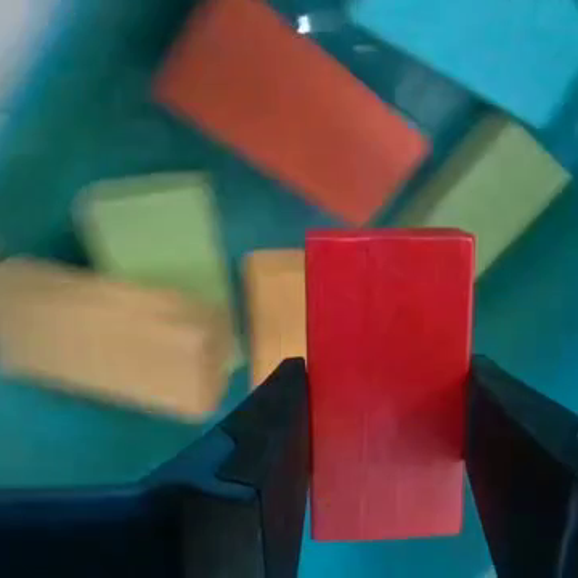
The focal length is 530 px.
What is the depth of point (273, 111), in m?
0.122
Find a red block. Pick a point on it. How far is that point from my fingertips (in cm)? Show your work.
Where the fingertips would meet: pixel (393, 379), depth ≈ 10.9 cm
Red block: pixel (389, 378), depth ≈ 9.3 cm
Forward = object depth − fingertip depth = 9.3 − 10.9 = -1.6 cm
Right of the fingertips ≈ -0.2 cm
Down from the fingertips ≈ -0.3 cm
Total distance = √(forward² + right² + down²) = √((-1.6)² + (-0.2)² + (-0.3)²) = 1.6 cm
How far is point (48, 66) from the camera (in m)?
0.122
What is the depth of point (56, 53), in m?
0.121
